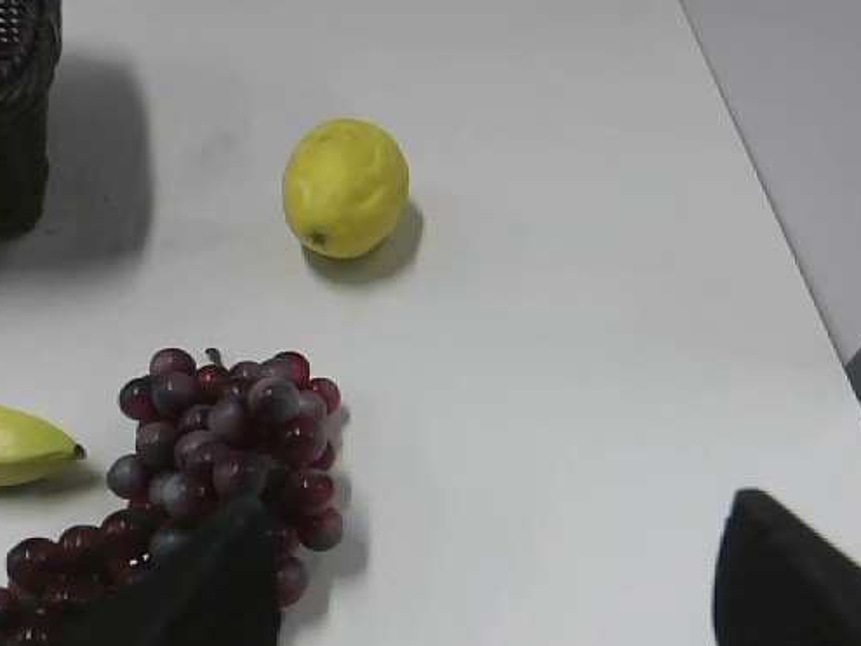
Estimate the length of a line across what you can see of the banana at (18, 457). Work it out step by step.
Real size ≈ 2.9 cm
Opposite edges: (18, 411), (18, 486)
Apparent size = 486 − 411 = 75 px
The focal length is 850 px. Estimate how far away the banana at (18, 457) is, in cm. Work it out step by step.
Depth = focal length × real size / apparent size = 850 × 2.9 / 75 = 32.9 cm
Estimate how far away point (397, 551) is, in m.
0.355
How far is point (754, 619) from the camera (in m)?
0.108
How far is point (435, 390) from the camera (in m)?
0.404
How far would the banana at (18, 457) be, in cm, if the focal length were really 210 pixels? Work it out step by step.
Depth = focal length × real size / apparent size = 210 × 2.9 / 75 = 8.1 cm
